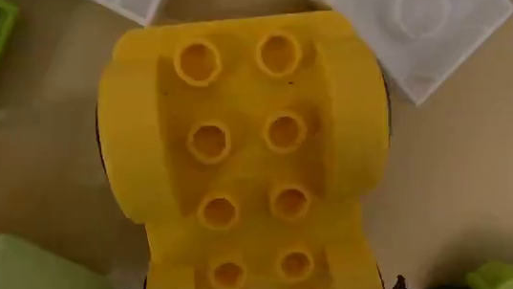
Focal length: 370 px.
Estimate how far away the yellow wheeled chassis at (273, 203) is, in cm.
8.1
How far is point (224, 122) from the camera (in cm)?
7.8
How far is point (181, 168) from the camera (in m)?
0.079
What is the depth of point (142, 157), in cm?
7.0
